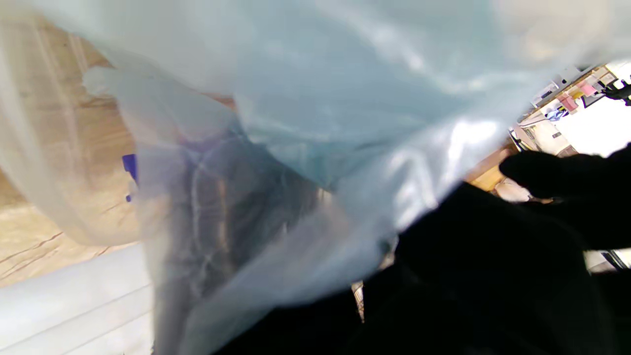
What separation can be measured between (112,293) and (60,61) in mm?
260

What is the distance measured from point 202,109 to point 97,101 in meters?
0.049

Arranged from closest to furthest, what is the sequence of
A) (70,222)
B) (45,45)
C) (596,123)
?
(45,45) → (70,222) → (596,123)

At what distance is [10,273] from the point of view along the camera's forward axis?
215 mm

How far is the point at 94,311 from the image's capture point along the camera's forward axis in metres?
0.261

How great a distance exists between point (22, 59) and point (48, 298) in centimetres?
25.9

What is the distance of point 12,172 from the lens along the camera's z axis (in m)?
0.136

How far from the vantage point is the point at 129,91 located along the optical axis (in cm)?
11.6

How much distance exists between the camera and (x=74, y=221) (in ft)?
0.657

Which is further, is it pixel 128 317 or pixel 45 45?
pixel 128 317

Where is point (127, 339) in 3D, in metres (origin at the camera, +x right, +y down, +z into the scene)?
(-0.186, 0.161, 0.263)

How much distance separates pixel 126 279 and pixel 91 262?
0.123 ft

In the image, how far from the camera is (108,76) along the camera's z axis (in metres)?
0.111

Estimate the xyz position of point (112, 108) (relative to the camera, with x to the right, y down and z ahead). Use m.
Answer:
(-0.094, -0.032, 0.124)

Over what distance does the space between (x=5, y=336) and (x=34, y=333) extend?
0.76 inches

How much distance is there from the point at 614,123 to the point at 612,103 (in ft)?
0.546

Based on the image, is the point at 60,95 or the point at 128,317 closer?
the point at 60,95

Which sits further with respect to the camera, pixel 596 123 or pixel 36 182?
pixel 596 123

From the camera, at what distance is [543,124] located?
234.9cm

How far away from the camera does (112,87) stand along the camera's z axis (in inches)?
4.49

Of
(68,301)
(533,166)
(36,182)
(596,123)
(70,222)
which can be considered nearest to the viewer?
(533,166)

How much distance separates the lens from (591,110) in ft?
7.256

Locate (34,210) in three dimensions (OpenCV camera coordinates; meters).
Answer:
(-0.179, 0.022, 0.169)
